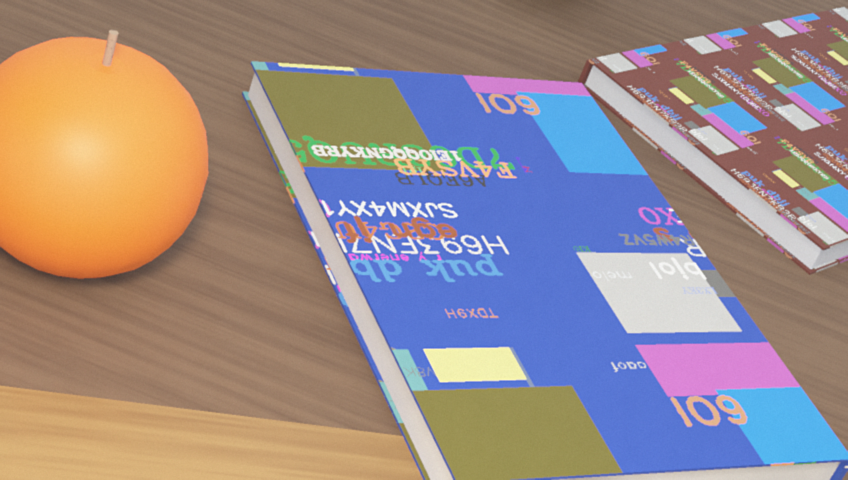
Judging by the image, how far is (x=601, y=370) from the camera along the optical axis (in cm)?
49.6

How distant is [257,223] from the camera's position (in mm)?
527

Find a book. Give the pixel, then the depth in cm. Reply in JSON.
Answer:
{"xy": [750, 123], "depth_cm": 65.7}

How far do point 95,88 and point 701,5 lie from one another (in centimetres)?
38.8

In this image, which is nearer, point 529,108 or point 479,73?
point 529,108

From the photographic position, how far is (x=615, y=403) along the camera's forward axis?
486mm

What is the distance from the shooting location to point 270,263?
20.19 inches

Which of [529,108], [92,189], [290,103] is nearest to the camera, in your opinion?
[92,189]

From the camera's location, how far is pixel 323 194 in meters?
0.52

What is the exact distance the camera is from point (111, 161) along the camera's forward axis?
0.44 meters

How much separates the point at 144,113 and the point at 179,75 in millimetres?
136

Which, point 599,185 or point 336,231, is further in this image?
point 599,185

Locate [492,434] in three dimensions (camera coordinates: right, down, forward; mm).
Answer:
(19, 53, 458)

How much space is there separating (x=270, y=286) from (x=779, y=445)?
15.9 cm

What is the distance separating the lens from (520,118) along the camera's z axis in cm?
60.0

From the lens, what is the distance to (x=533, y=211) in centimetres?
55.4

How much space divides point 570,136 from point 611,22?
5.30 inches

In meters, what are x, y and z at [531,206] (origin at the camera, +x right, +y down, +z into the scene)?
(0.036, -0.011, 0.556)
